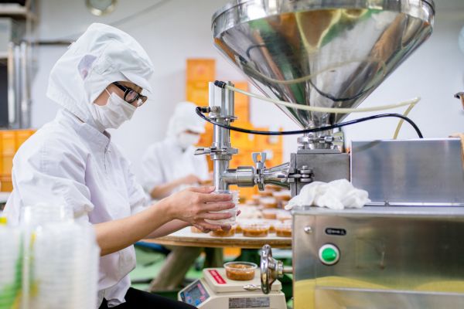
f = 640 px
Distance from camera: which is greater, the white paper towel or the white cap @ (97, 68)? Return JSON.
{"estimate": "white cap"}
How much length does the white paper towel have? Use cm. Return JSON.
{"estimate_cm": 18}
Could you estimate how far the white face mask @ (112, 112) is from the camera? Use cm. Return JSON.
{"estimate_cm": 175}
